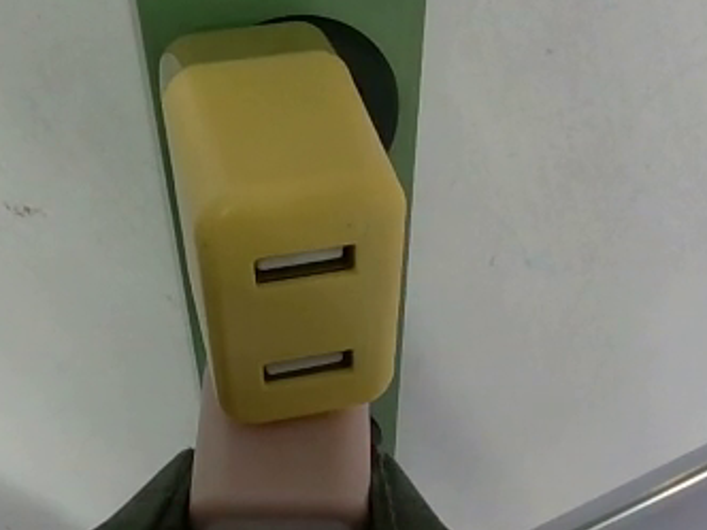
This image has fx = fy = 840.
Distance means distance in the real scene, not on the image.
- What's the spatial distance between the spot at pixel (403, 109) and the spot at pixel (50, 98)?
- 2.7 inches
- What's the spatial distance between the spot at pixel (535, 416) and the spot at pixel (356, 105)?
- 7.2 inches
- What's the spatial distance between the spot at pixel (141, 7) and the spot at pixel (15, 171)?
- 2.3 inches
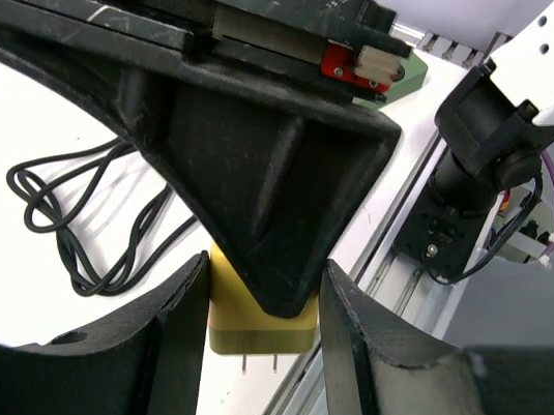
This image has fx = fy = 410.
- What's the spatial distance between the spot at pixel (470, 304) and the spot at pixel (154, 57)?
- 14.7 inches
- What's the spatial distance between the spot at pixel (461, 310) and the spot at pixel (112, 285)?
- 12.6 inches
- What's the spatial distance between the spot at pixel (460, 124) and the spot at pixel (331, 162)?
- 10.1 inches
